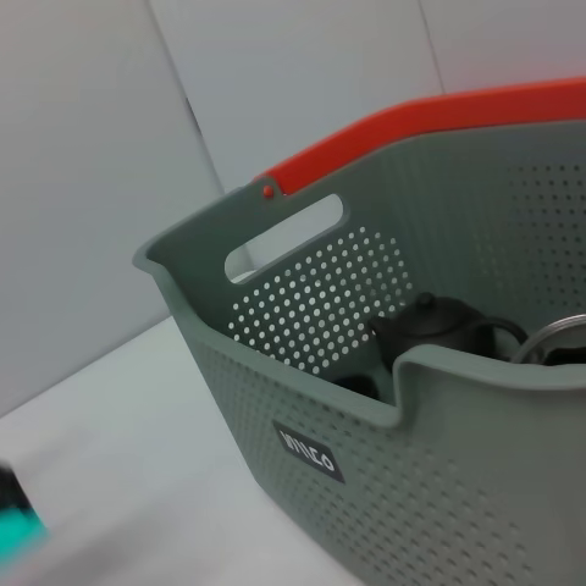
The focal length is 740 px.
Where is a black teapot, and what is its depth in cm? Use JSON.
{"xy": [446, 322], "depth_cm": 54.5}
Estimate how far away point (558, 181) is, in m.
0.48
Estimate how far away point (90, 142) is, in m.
0.85
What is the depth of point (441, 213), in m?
0.57
